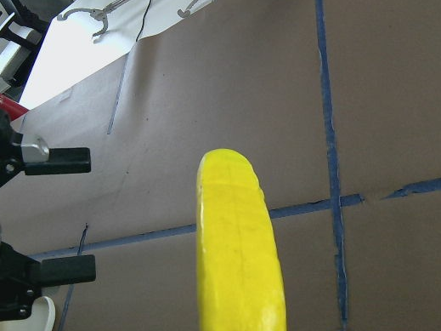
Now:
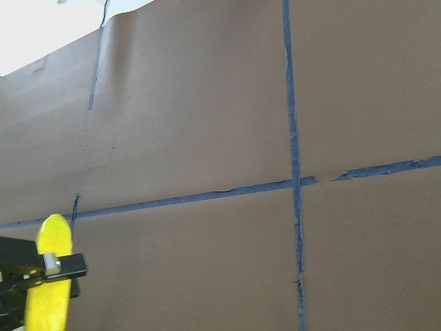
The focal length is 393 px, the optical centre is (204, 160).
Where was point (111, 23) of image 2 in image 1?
[136, 47]
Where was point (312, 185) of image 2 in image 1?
[356, 206]
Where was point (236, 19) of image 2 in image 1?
[264, 28]
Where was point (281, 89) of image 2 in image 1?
[316, 95]
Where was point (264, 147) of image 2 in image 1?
[295, 162]
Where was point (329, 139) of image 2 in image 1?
[377, 147]
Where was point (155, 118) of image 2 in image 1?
[172, 138]
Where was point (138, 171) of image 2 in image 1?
[151, 196]
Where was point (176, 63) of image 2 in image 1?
[198, 79]
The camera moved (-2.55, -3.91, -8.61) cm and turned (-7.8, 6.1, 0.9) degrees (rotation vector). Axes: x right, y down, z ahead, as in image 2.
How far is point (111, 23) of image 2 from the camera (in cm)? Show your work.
Match in image 1: (136, 47)
Lens distortion: small
With the camera's turn undone = (136, 47) rotated by (7.8, -6.1, -0.9) degrees = (85, -16)
Disparity in y = -16 - 23 = -39 px
Pixels from centre = -16 - 160 = -176 px
Depth = (focal length * move down - pixels from centre * move ahead) / disparity = (393 * (-3.91) - (-176) * (-8.61)) / (-39) = (-1536.63 - 1515.36) / (-39) = -3051.99 / (-39) = 78.3 cm
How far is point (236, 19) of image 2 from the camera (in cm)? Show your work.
Match in image 1: (264, 28)
Lens distortion: small
With the camera's turn undone = (264, 28) rotated by (7.8, -6.1, -0.9) degrees = (221, -34)
Disparity in y = -34 - 19 = -53 px
Pixels from centre = -34 - 160 = -194 px
Depth = (focal length * move down - pixels from centre * move ahead) / disparity = (393 * (-3.91) - (-194) * (-8.61)) / (-53) = (-1536.63 - 1670.34) / (-53) = -3206.97 / (-53) = 60.5 cm
